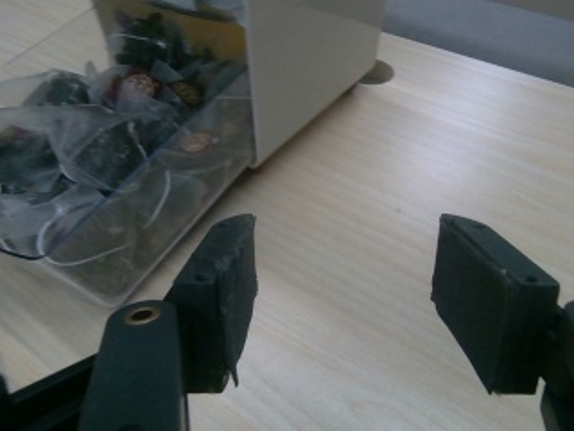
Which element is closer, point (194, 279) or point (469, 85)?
point (194, 279)

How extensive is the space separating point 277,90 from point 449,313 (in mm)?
165

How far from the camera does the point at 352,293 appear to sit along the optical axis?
0.203 metres

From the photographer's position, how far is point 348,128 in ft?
0.969

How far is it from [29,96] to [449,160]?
0.263 m

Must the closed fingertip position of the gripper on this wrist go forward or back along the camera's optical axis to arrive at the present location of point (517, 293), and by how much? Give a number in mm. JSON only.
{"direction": "back", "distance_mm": 45}

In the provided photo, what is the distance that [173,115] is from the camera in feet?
0.698

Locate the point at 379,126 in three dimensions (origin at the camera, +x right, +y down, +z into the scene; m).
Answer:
(0.071, -0.068, 0.296)

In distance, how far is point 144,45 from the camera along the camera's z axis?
0.756 ft

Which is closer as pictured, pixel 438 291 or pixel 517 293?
pixel 517 293

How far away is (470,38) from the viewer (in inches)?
63.09

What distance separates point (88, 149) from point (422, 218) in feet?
0.621

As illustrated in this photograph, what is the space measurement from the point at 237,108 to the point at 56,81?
107 mm

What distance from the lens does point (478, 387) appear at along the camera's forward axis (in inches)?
6.74

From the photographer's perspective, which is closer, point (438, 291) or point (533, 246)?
point (438, 291)

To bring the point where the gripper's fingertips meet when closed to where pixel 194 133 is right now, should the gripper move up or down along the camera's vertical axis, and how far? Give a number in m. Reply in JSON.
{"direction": "up", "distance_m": 0.045}

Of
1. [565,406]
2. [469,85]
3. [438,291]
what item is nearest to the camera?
[565,406]

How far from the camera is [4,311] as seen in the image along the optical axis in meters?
0.200

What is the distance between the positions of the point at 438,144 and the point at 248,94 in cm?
15.5

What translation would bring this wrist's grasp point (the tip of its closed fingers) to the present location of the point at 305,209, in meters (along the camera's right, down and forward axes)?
(-0.003, -0.010, 0.131)

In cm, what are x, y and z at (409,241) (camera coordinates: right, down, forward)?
(7.2, 1.5, 22.5)

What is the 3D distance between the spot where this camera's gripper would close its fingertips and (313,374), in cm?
9.3

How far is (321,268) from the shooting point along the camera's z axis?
0.702 ft

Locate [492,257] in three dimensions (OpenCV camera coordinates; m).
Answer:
(0.041, 0.008, 0.075)

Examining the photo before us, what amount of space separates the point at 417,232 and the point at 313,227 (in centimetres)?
6.2

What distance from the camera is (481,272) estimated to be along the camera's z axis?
0.077m

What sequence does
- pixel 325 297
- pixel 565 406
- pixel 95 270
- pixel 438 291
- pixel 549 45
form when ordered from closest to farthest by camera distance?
pixel 565 406 → pixel 438 291 → pixel 95 270 → pixel 325 297 → pixel 549 45
